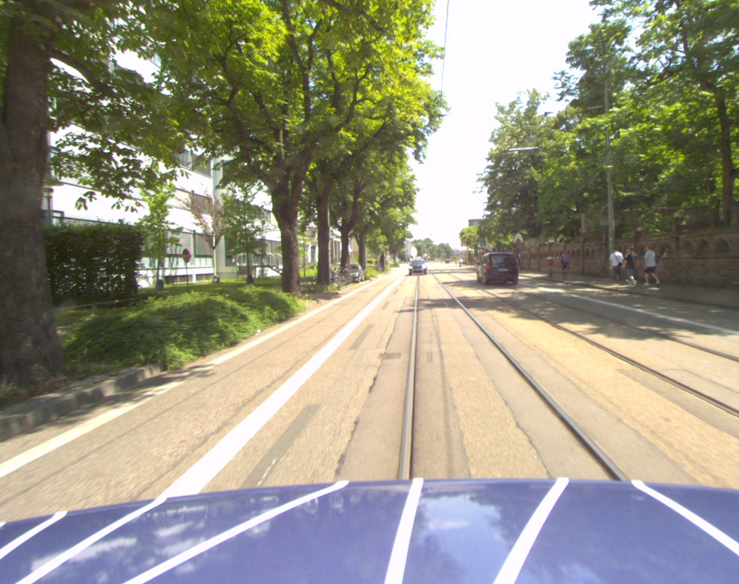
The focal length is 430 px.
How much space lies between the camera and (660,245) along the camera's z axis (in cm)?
1772

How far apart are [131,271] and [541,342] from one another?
13.5 m

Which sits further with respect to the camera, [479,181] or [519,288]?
[479,181]

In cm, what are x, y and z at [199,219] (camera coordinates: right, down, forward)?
(-1082, -480, 2909)

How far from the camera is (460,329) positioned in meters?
10.3

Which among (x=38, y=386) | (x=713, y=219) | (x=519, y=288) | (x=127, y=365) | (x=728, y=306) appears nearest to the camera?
(x=38, y=386)

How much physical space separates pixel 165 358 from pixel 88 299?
996cm

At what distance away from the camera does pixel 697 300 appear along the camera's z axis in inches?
510

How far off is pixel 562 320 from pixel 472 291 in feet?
35.3

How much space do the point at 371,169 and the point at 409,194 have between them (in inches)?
414

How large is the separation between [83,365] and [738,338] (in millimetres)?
11623

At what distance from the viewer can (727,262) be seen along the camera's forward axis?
1363 centimetres

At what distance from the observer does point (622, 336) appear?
331 inches

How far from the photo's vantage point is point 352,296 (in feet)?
68.7

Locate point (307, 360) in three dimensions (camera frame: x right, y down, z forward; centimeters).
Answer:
(-102, 117, 775)

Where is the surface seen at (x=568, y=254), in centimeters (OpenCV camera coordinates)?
(1484, -275, 2993)

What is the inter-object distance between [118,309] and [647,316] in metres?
16.6

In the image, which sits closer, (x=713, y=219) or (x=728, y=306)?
(x=728, y=306)

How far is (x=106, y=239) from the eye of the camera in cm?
1513

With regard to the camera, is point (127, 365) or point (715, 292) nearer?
point (127, 365)

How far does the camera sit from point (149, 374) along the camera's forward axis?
23.5 ft

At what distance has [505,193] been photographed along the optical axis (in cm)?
4635

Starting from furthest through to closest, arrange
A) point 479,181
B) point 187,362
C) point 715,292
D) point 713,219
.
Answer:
point 479,181, point 713,219, point 715,292, point 187,362
